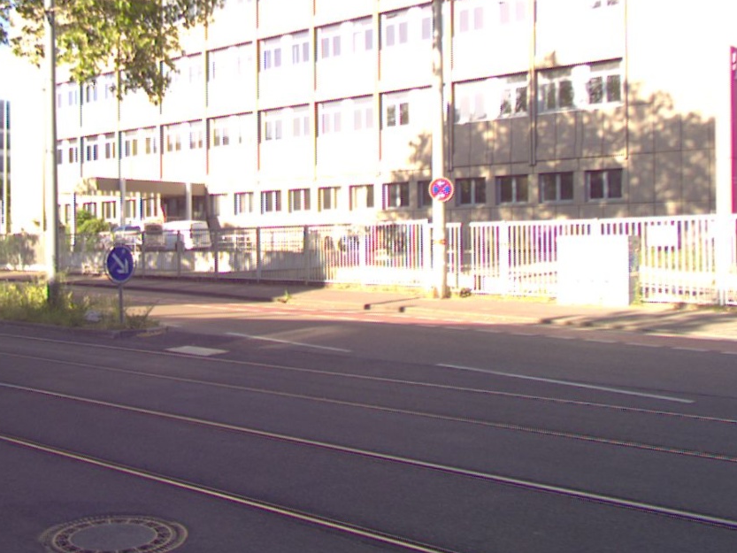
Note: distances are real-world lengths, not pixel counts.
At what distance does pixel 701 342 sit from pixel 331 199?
135 feet

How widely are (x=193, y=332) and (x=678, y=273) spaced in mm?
15995

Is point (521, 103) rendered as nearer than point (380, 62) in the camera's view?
No

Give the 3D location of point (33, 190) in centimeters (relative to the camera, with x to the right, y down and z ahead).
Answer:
(-2849, -707, 7168)

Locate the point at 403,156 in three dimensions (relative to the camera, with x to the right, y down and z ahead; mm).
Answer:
(1841, -6783, 52245)

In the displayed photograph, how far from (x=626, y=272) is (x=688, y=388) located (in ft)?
36.4

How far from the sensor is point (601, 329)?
17.5m

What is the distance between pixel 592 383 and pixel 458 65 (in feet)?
138

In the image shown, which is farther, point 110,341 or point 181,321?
point 181,321

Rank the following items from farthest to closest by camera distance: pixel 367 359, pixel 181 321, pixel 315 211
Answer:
1. pixel 315 211
2. pixel 181 321
3. pixel 367 359

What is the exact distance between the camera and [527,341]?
14.5m

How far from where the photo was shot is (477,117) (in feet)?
175

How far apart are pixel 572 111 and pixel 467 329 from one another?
3263 cm

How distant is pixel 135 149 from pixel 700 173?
40.8 metres

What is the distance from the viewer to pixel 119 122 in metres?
65.6

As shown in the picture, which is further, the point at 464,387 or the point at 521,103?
the point at 521,103

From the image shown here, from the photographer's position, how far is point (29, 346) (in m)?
13.0

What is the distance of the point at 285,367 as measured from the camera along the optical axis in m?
10.9

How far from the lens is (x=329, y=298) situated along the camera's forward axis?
25.4m

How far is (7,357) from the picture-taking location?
11695 millimetres

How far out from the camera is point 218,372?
1049cm

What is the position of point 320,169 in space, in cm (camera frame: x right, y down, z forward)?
(-306, -648, 5516)

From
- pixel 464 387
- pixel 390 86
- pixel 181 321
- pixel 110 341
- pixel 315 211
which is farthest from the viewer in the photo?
pixel 315 211
